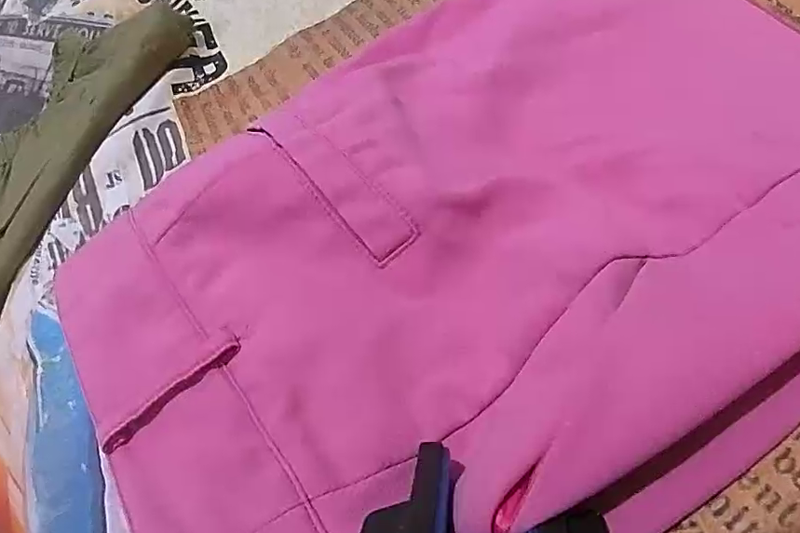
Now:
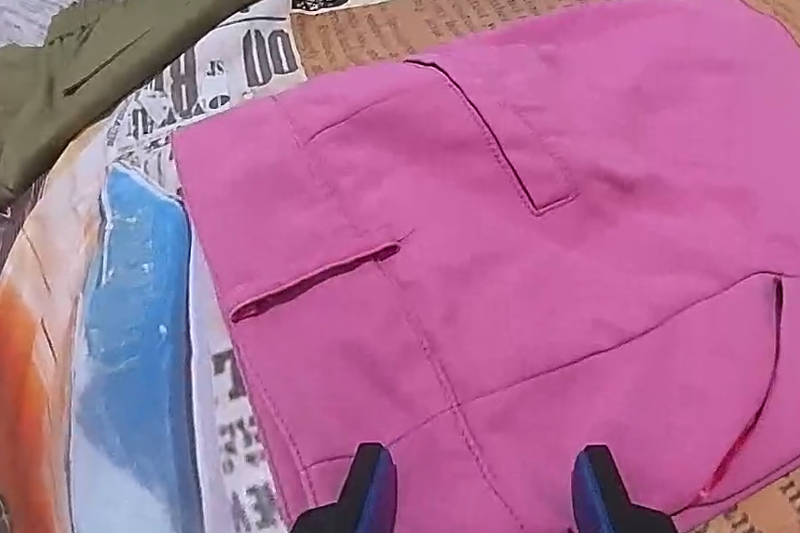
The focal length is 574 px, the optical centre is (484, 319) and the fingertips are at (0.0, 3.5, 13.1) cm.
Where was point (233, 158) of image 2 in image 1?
[99, 284]
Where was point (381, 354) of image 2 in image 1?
[233, 462]
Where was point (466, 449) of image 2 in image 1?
out of view
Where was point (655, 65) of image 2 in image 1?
[526, 42]
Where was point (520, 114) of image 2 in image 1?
[349, 158]
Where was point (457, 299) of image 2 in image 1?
[303, 386]
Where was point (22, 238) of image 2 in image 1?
out of view
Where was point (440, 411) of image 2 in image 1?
[290, 508]
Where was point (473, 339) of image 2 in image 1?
[323, 426]
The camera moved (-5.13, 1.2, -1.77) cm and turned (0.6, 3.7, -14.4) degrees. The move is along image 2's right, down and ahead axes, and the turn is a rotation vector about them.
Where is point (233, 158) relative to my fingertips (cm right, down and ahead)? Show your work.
In image 1: (99, 284)
Lens distortion: too large to triangulate
Depth by eye ≈ 17.2 cm
Right of the camera ≈ -8.3 cm
Down from the camera ≈ -5.4 cm
From the fingertips = (right, down, depth) - fingertips = (-8.3, -5.4, 17.2) - (0.0, 3.5, 13.1) = (-8.3, -8.9, 4.1) cm
Between the fingers? no
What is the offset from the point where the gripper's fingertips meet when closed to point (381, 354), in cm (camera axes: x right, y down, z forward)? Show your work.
In image 1: (233, 462)
Lens distortion: too large to triangulate
Depth by eye ≈ 13.9 cm
Right of the camera = (x - centre x) × depth / focal length = (381 - 484) × 13.9 / 574 = -2.5 cm
Down from the camera = (y - centre y) × depth / focal length = (354 - 319) × 13.9 / 574 = 0.8 cm
From the fingertips = (right, down, depth) - fingertips = (-2.5, 0.8, 13.9) - (0.0, 3.5, 13.1) = (-2.5, -2.7, 0.8) cm
Between the fingers? no
